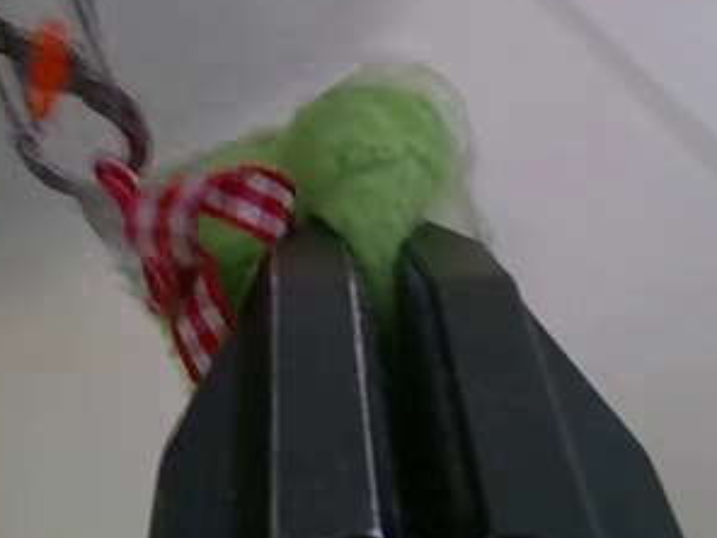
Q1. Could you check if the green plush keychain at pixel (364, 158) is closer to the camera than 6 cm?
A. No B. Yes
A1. A. No

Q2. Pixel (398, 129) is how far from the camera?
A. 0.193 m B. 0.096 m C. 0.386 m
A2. B. 0.096 m

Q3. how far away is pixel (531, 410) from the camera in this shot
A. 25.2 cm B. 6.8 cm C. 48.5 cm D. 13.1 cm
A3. B. 6.8 cm

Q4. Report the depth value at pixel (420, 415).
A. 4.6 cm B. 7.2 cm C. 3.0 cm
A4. B. 7.2 cm

